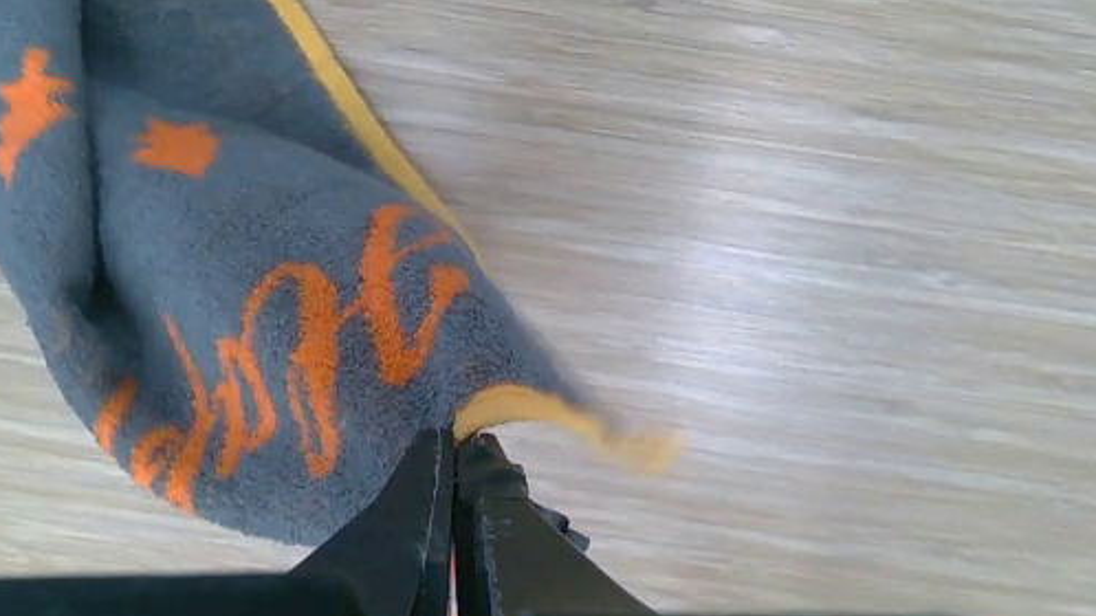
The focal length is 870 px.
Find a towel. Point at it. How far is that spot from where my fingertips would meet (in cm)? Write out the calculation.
Where the fingertips would meet: pixel (455, 453), depth ≈ 14.9 cm
Towel: pixel (260, 304), depth ≈ 21.7 cm
Ahead = object depth - fingertip depth = 21.7 - 14.9 = 6.8 cm
Right of the fingertips ≈ -5.0 cm
Down from the fingertips ≈ -2.9 cm
Total distance = √(ahead² + right² + down²) = √(6.8² + (-5.0)² + (-2.9)²) = 8.9 cm
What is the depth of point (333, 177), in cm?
24.4
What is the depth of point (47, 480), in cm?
31.9
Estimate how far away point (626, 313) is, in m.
0.29
